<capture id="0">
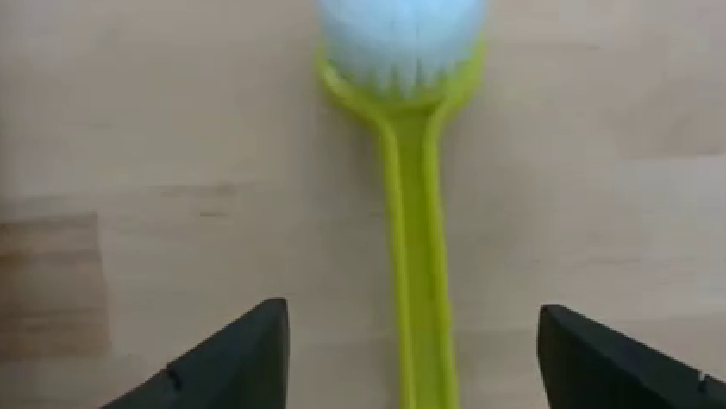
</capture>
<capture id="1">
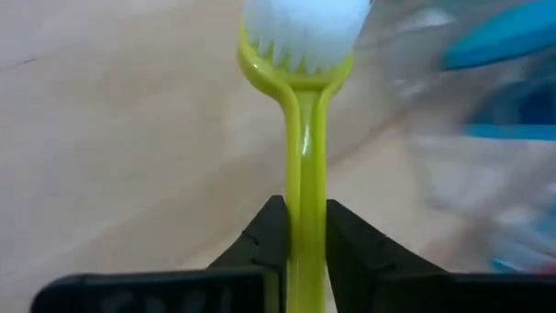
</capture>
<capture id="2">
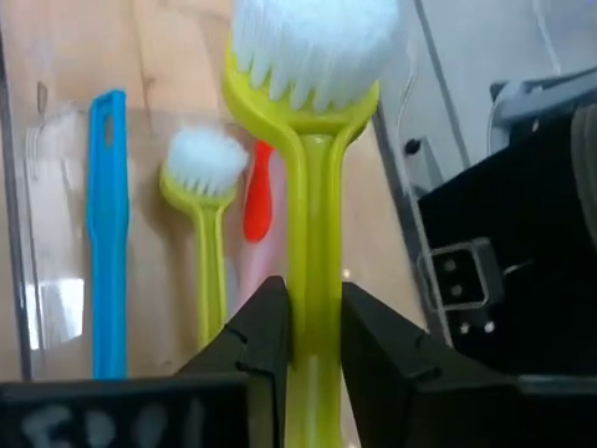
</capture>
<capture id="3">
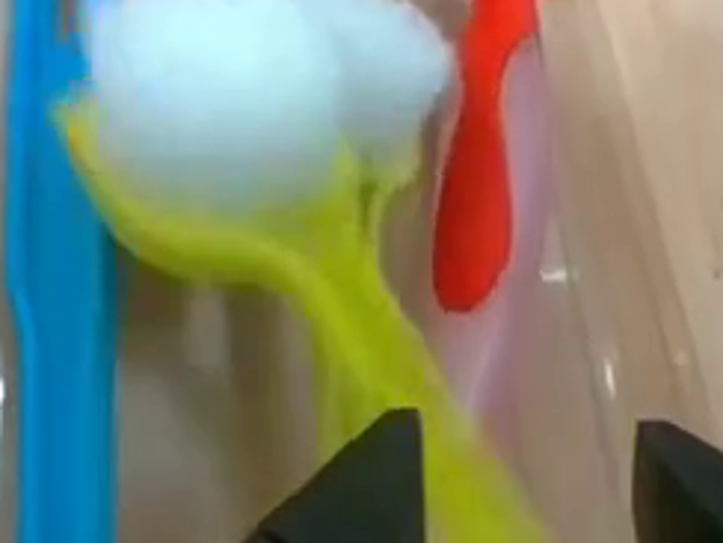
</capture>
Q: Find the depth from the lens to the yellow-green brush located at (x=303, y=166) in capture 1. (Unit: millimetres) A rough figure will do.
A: 92 millimetres.
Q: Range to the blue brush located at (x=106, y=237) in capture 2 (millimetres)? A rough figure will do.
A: 176 millimetres.
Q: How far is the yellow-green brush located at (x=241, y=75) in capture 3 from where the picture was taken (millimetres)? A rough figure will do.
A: 145 millimetres.
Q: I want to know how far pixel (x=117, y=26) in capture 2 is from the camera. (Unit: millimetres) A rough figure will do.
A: 221 millimetres.
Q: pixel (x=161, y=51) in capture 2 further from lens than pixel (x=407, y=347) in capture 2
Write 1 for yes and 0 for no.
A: 1
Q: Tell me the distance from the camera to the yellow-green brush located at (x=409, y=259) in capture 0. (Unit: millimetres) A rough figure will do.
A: 153 millimetres.
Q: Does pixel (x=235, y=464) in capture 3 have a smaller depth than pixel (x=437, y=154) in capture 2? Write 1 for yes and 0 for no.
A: 1
